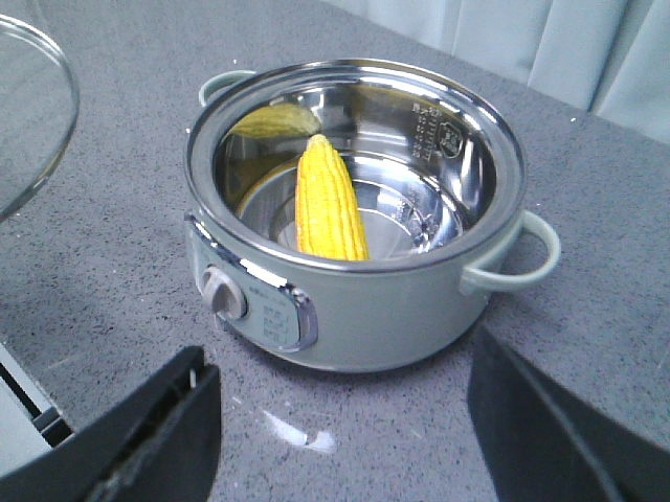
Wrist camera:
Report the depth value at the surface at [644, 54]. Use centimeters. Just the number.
56.8
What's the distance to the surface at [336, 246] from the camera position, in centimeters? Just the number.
35.7
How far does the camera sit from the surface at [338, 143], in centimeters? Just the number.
46.9
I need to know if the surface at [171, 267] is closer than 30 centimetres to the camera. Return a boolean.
False
